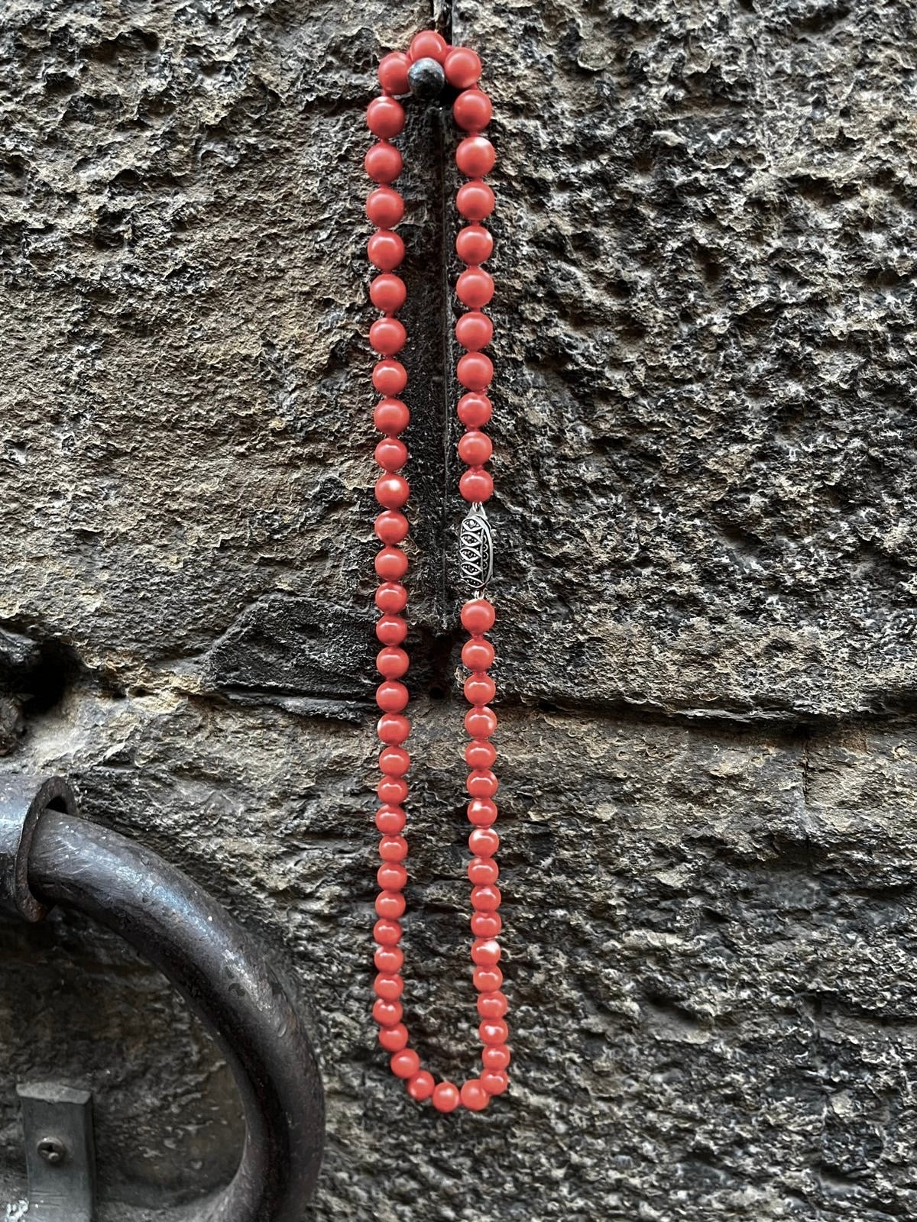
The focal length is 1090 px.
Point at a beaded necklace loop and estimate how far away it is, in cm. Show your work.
Position in the image: (474, 559)
Edge pixels: (423, 30), (445, 1109)
Size in the image = sqrt((445 - 423)^2 + (1109 - 30)^2) = 1079 px
Actual size: about 24.5 cm
Distance = focal length * actual size / size in the image = 1090 * 24.5 / 1079 = 24.7 cm
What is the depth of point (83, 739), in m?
0.284
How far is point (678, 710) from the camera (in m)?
0.261
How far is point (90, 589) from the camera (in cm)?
27.5
